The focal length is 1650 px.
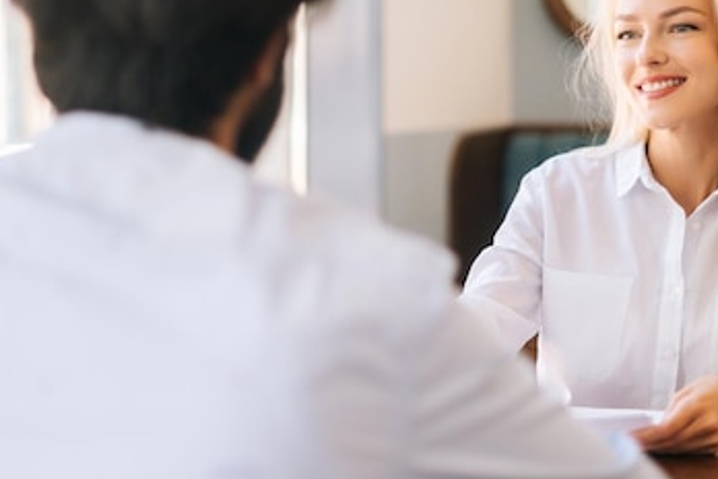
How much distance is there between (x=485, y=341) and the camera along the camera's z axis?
98 centimetres

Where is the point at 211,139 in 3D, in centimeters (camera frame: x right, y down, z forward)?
(-10, -7, 107)

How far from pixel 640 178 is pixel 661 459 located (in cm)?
77

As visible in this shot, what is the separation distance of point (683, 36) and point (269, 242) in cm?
155

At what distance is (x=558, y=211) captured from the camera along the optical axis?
2.43 m

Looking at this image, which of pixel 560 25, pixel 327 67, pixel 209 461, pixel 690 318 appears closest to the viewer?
pixel 209 461

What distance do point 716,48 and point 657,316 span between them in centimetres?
39

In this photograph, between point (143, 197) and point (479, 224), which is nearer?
point (143, 197)

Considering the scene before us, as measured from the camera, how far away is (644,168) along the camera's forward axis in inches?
94.5

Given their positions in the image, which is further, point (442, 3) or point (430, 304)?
point (442, 3)

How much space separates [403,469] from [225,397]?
139mm

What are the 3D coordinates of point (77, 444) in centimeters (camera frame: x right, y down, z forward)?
(-16, 11, 91)

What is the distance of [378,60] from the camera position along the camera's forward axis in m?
4.10

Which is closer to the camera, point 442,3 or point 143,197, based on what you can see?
point 143,197

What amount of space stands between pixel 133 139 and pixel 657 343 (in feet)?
4.71

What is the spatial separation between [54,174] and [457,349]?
26cm

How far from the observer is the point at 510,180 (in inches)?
186

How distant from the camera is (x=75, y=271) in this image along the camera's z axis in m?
0.93

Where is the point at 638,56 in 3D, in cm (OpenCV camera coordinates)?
(40, -26, 237)

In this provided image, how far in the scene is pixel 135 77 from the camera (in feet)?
3.38

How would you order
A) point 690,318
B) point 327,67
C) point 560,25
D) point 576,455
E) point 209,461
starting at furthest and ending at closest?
point 560,25
point 327,67
point 690,318
point 576,455
point 209,461

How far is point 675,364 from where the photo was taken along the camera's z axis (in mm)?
2308

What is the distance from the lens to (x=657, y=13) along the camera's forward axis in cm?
239
